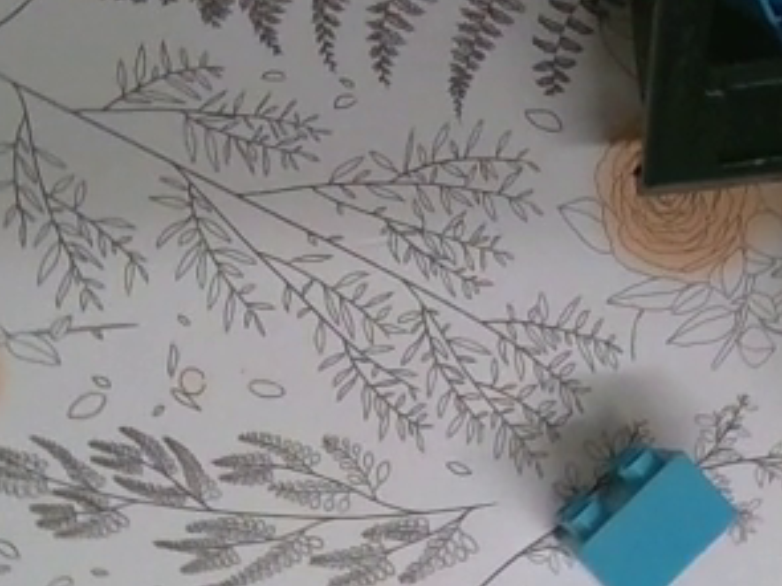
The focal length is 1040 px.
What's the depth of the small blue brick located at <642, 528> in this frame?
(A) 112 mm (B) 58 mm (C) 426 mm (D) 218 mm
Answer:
D
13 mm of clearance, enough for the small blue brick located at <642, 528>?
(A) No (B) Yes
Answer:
A
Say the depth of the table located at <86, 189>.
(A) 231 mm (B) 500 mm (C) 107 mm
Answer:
A
